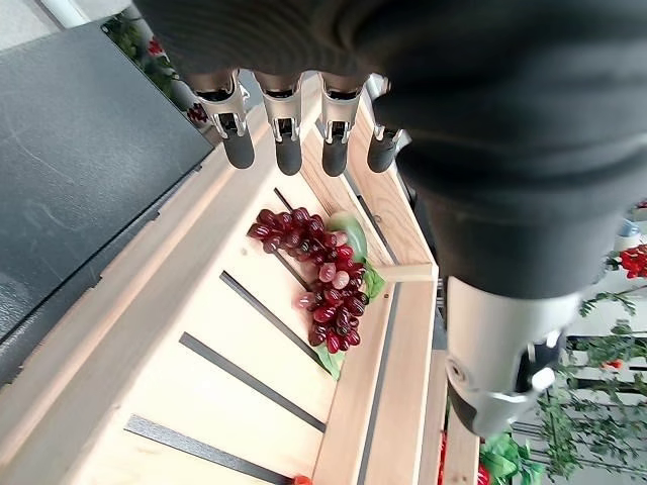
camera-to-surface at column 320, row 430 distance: 432mm.
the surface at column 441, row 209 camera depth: 65mm.
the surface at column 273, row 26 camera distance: 63mm.
